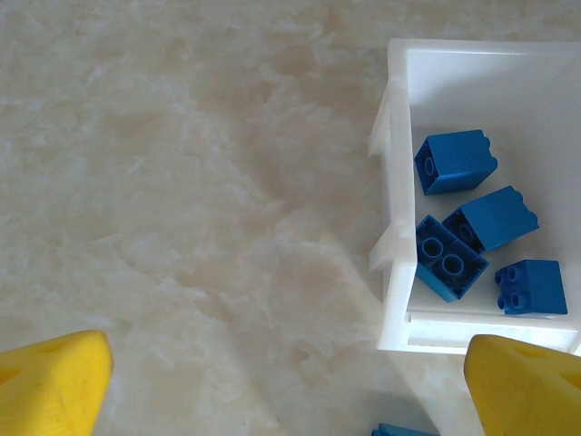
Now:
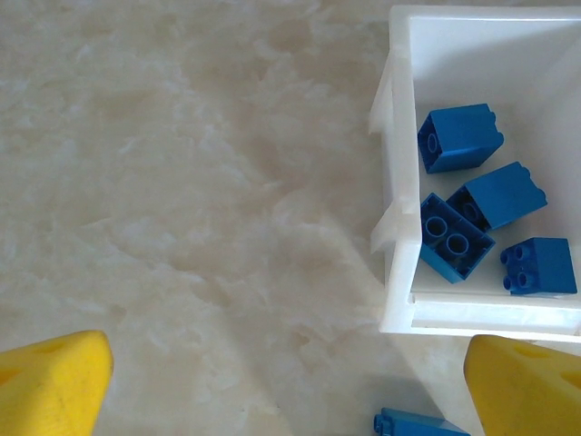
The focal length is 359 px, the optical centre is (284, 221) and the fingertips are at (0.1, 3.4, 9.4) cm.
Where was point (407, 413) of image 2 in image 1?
[404, 429]
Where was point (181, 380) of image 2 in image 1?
[184, 393]
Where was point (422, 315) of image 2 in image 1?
[418, 334]
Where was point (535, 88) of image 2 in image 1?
[528, 116]
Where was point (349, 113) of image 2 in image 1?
[350, 135]
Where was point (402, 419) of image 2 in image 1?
[399, 434]
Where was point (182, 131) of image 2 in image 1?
[189, 150]
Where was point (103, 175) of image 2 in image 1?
[113, 192]
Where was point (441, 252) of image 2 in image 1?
[437, 272]
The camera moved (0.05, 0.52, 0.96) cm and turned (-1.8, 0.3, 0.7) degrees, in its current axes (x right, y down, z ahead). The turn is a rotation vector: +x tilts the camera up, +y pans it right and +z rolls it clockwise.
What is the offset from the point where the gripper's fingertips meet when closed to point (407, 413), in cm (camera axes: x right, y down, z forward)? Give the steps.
In image 1: (404, 429)
Lens distortion: small
Corrected for the turn = (404, 429) rotated by (1.8, -0.3, -0.7) degrees = (402, 412)
Disparity in x = 402 − 407 = -5 px, too small to triangulate
Depth by eye ≈ 20.6 cm
Right of the camera ≈ 7.2 cm
Down from the camera ≈ 11.2 cm
Offset = (right, down, depth) − fingertips = (7.2, 11.2, 20.6) − (0.1, 3.4, 9.4) = (7.1, 7.8, 11.2) cm
Between the fingers? no
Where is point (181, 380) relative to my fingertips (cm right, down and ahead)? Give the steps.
In image 1: (184, 393)
Lens distortion: small
Corrected for the turn = (184, 393) rotated by (1.8, -0.3, -0.7) degrees = (185, 381)
Disparity in x = 185 − 181 = 4 px, too small to triangulate
Depth by eye ≈ 22.2 cm
Right of the camera = (x − centre x) × depth / focal length = (181 − 284) × 22.2 / 359 = -6.4 cm
Down from the camera = (y − centre y) × depth / focal length = (380 − 221) × 22.2 / 359 = 9.8 cm
Offset = (right, down, depth) − fingertips = (-6.4, 9.8, 22.2) − (0.1, 3.4, 9.4) = (-6.5, 6.4, 12.8) cm
Between the fingers? no
